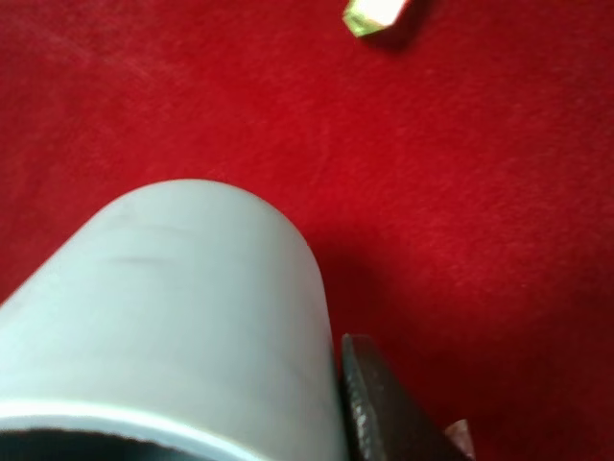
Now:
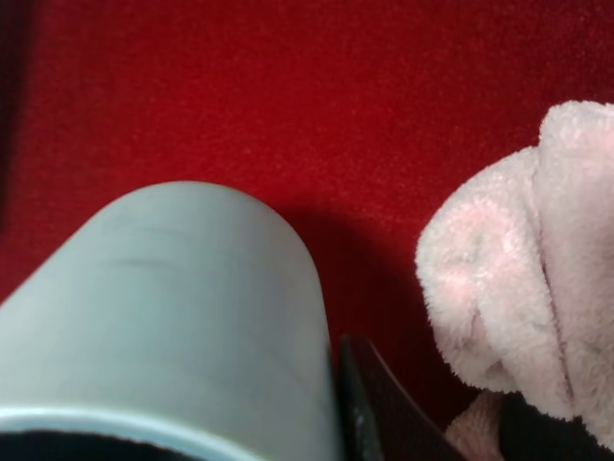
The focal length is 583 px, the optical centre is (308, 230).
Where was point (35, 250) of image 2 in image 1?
[416, 81]
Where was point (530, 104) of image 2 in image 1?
out of view
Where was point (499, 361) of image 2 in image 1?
out of view
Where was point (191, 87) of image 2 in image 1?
out of view
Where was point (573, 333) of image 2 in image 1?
out of view
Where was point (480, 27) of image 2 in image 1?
out of view
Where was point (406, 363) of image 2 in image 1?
out of view
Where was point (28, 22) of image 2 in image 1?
out of view
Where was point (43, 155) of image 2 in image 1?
[453, 0]
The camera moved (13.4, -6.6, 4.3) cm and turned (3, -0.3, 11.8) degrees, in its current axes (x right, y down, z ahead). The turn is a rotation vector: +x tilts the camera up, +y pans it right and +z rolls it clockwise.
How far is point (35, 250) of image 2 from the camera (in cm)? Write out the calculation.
Same point in image 1: (416, 81)
Lens distortion: small
With the camera's turn undone = (416, 81) rotated by (-3, 0.3, -11.8) degrees = (388, 94)
Shift in x = 388 - 35 = 353 px
Pixels from centre = 388 - 308 = 80 px
Depth = (focal length · move right - pixels from centre · move ahead) / shift = (583 · 13.4 - 80 · 4.3) / 353 = (7812.2 - 344) / 353 = 7468.2 / 353 = 21.2 cm
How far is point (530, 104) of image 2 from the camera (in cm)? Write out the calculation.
Same point in image 1: out of view, so can't triangulate
Depth ≈ 20.9 cm
